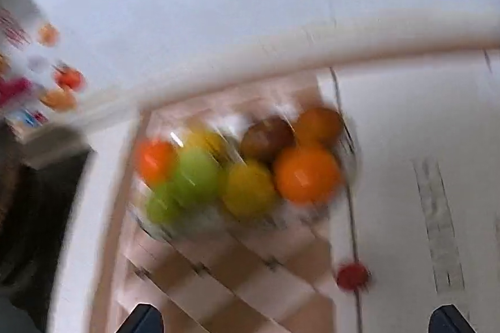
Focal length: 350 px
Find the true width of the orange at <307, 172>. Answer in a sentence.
A gripper closing on the orange at <307, 172> needs an opening of about 6.5 cm.
